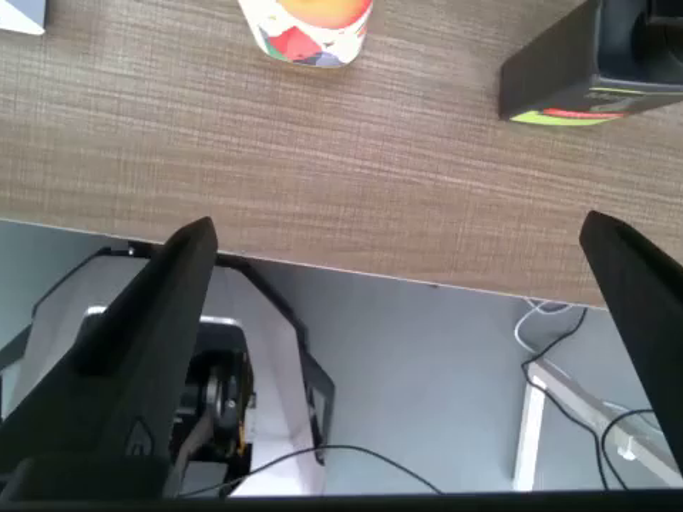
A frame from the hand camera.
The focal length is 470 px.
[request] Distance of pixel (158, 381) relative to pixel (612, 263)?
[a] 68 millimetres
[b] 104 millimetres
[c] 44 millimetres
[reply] [b]
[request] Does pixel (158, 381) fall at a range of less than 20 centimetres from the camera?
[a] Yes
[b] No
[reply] [a]
